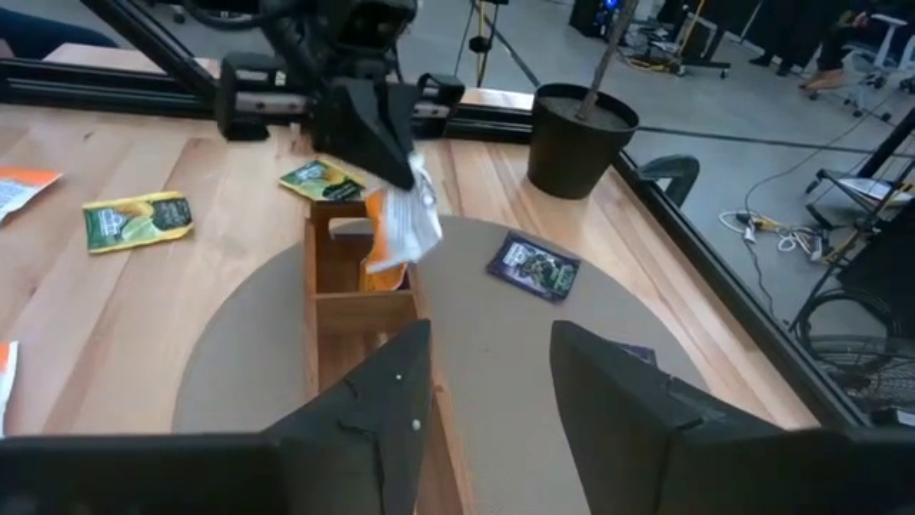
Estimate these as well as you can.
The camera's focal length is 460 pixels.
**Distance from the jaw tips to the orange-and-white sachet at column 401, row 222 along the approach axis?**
The axial distance from the jaws to the orange-and-white sachet at column 401, row 222 is 191 mm.

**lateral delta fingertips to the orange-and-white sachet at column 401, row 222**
Lining my fingers up with the orange-and-white sachet at column 401, row 222 takes a sideways move of 45 mm left.

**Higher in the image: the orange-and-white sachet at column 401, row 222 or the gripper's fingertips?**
The orange-and-white sachet at column 401, row 222 is higher in the image.

